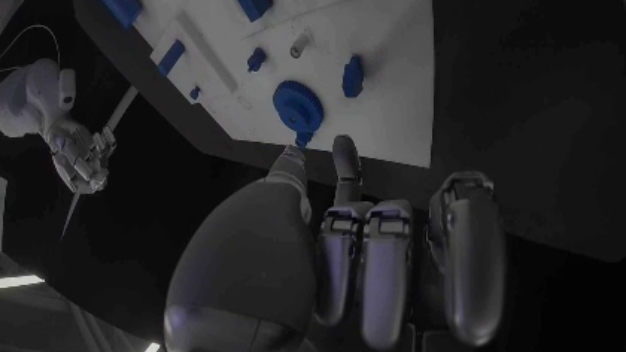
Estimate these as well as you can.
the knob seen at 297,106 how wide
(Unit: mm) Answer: About 46 mm.
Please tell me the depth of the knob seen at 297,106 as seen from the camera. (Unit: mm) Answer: Approximately 207 mm.
